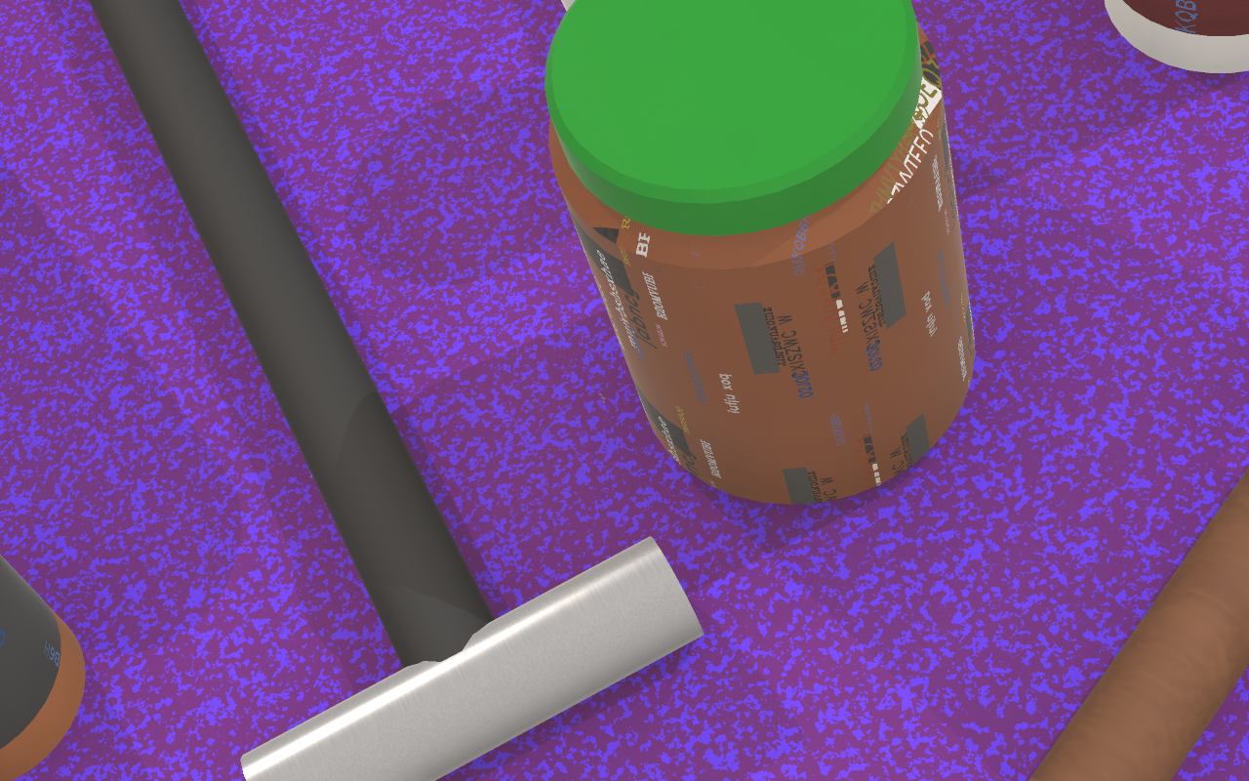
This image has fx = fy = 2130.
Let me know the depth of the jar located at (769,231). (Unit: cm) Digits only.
44.1

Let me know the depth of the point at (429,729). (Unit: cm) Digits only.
49.4

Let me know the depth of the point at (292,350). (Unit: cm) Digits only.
56.0

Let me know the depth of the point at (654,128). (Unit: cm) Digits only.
44.2

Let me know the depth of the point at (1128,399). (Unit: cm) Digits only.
52.9

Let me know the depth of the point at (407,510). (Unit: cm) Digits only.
52.7

